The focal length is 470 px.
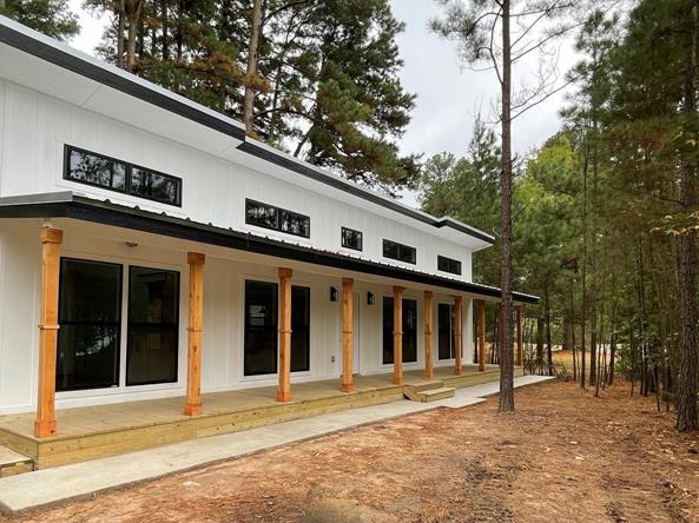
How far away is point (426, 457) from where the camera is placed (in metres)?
5.16

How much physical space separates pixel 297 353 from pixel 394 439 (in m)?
3.83

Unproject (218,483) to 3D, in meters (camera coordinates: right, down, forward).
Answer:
(-1.20, 2.02, 3.94)

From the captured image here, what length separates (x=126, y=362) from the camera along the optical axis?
614 centimetres

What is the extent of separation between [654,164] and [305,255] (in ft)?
19.9

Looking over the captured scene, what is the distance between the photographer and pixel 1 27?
16.0ft

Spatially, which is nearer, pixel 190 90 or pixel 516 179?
pixel 190 90

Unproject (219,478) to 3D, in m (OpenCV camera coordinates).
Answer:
(-1.22, 2.04, 4.07)

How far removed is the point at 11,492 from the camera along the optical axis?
3380mm

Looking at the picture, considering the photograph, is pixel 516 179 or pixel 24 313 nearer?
pixel 24 313

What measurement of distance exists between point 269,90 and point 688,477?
1282 cm

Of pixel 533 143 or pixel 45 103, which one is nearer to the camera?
pixel 45 103

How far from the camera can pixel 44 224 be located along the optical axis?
463 cm

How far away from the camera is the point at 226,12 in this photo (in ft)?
50.2

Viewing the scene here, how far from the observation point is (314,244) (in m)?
10.1

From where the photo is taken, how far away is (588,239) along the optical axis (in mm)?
13823

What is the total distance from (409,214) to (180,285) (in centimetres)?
756

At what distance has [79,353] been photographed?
5.62m

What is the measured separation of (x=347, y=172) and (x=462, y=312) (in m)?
6.01

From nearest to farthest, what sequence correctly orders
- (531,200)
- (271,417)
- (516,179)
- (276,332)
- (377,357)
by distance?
(271,417)
(276,332)
(377,357)
(531,200)
(516,179)

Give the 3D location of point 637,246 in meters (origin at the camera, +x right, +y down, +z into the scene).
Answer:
(5.93, -0.21, 10.46)

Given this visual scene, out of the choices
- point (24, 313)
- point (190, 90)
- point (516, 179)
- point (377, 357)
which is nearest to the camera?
point (24, 313)

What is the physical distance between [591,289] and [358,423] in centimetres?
980
